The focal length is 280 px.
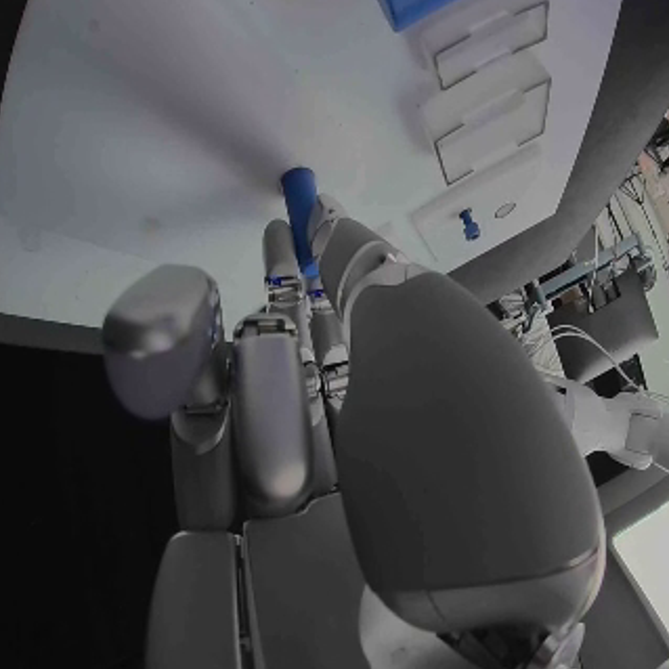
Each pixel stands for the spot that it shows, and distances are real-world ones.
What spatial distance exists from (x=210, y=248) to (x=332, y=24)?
12.2 cm

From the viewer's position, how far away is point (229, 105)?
9.5 cm

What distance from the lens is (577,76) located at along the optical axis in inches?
3.96

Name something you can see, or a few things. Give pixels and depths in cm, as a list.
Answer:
- small blue peg [298,208]: 12.4 cm

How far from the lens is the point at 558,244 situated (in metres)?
0.394

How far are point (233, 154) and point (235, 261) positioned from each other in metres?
0.078

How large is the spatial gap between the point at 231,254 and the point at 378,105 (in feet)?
0.380

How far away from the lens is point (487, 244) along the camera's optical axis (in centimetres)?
29.4

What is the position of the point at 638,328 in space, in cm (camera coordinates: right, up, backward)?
(147.9, 0.6, -85.6)

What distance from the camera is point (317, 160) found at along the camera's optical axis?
0.136 metres

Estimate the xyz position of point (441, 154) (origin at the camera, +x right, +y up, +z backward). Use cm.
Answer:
(5.2, 7.3, -12.3)

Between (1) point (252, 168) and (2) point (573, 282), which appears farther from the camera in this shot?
(2) point (573, 282)

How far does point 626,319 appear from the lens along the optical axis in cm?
90.4

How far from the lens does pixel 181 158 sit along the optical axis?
0.104m

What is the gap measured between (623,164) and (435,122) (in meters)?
0.326

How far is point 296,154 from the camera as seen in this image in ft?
0.420

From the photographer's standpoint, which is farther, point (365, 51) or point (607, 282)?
point (607, 282)

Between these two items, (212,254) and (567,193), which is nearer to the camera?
(212,254)
